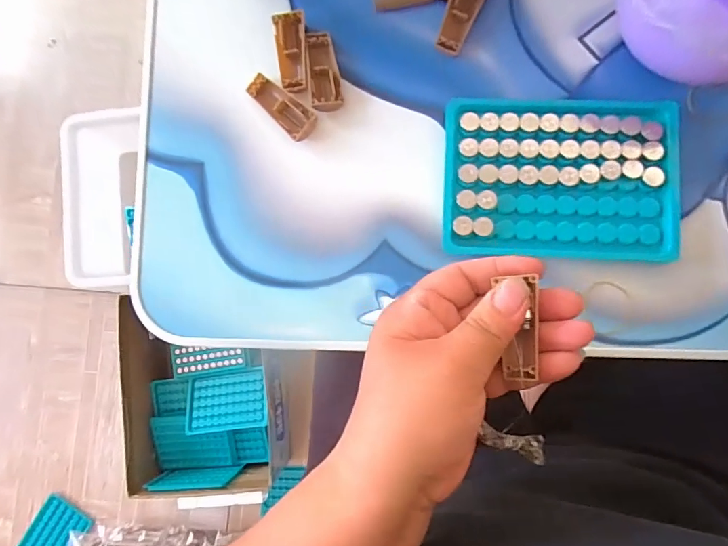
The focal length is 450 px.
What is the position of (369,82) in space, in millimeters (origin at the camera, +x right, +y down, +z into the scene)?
(3, -122, 289)

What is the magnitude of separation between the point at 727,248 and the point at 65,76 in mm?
1123

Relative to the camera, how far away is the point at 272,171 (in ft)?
0.936

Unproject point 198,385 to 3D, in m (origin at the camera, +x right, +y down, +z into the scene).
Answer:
(-0.271, 0.184, 0.736)

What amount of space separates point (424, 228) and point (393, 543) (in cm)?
16.8

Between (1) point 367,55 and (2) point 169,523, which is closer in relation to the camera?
(1) point 367,55

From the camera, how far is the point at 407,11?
11.31 inches

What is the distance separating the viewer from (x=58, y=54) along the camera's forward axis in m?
0.911

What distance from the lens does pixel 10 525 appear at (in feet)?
2.697

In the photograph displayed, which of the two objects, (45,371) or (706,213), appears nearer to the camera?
(706,213)

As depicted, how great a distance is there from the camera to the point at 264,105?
0.288 meters

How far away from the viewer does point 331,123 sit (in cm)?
29.0

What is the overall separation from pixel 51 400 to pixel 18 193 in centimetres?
39.9

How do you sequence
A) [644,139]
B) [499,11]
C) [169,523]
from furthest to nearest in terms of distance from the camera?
[169,523], [499,11], [644,139]

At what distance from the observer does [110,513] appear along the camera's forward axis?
79.7 centimetres

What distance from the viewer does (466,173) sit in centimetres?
26.5

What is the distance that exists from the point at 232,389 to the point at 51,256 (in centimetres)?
46.6

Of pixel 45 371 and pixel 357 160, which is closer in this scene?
pixel 357 160

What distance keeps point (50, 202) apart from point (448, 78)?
0.892 metres

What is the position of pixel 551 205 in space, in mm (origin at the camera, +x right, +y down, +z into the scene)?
(111, -40, 265)

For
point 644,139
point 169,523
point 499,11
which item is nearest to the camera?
point 644,139

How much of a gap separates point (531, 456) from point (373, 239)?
0.151 meters

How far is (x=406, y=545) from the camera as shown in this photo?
0.200 metres
